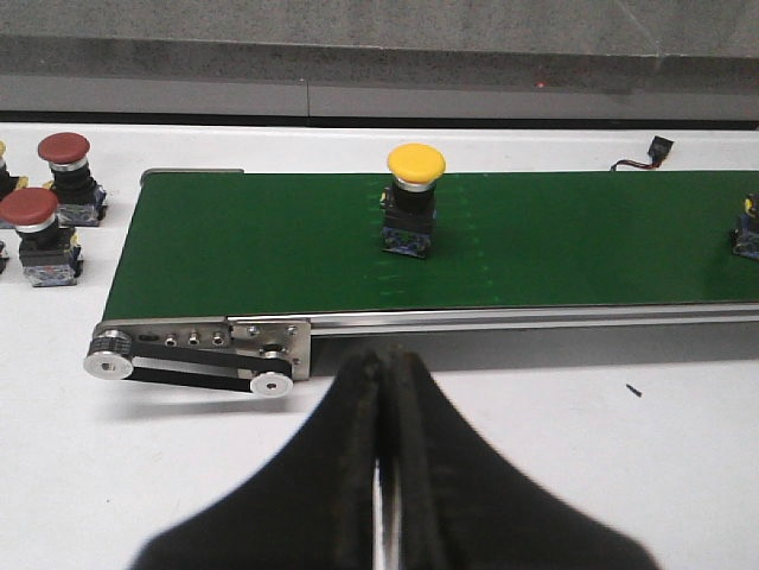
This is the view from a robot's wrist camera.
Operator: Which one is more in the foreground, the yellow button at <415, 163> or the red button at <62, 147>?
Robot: yellow button
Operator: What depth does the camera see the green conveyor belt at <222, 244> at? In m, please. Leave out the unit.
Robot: 0.417
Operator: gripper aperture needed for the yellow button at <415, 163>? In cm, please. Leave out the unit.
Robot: 3.8
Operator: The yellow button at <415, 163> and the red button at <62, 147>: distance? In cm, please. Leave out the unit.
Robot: 28.9
